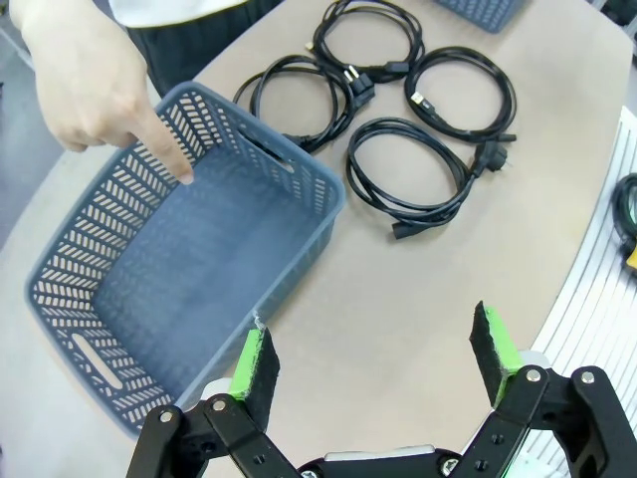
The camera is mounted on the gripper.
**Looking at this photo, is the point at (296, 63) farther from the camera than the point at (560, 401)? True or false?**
True

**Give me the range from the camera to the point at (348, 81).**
Approximately 44.9 cm.

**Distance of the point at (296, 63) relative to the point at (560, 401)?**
Somewhere around 52.6 cm.

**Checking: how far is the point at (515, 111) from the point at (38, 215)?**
I get 200.2 cm.

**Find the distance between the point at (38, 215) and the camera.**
It's about 145.3 cm away.

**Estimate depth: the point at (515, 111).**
Looks like 45.0 cm.

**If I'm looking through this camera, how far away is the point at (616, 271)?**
About 53.7 cm.

